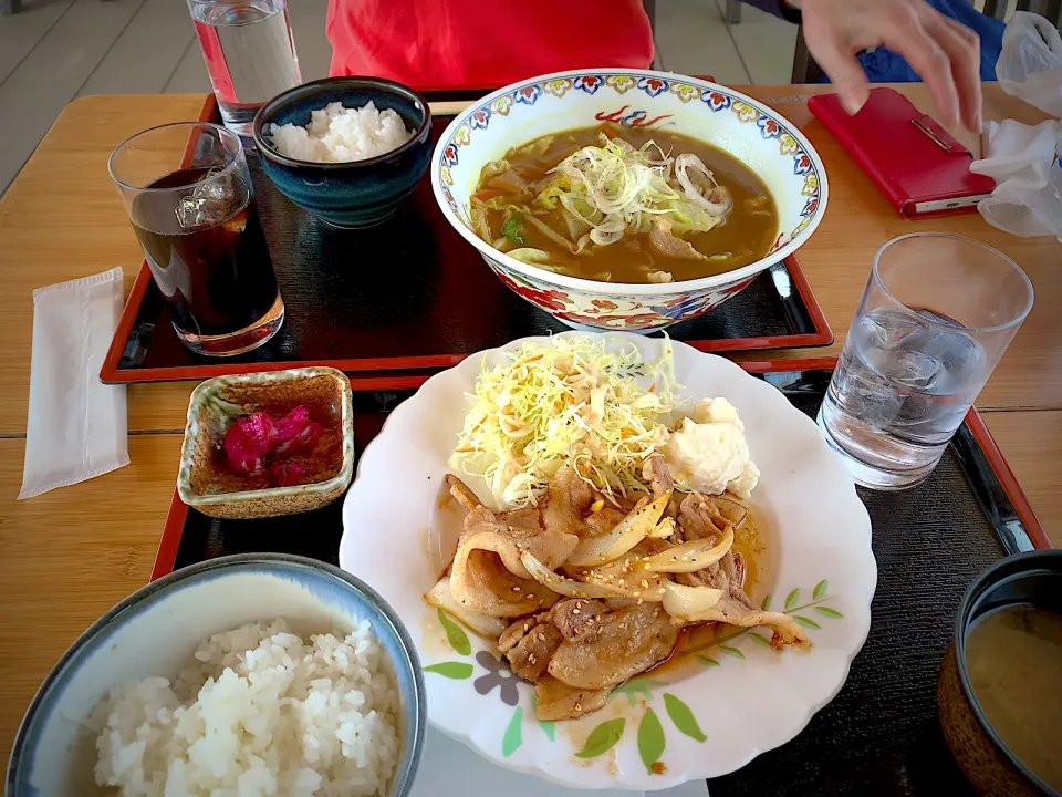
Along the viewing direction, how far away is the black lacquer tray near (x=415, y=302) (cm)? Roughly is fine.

51 centimeters or so.

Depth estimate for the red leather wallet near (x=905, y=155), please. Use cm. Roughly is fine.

Its depth is about 59 centimeters.

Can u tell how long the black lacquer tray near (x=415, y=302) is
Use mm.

It comes to about 362 millimeters.

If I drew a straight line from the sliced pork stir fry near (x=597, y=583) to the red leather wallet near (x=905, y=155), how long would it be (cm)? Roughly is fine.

Roughly 37 centimeters.

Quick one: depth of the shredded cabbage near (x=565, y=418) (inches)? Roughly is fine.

That's 17 inches.

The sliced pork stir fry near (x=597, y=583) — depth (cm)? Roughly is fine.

Depth: 37 centimeters.

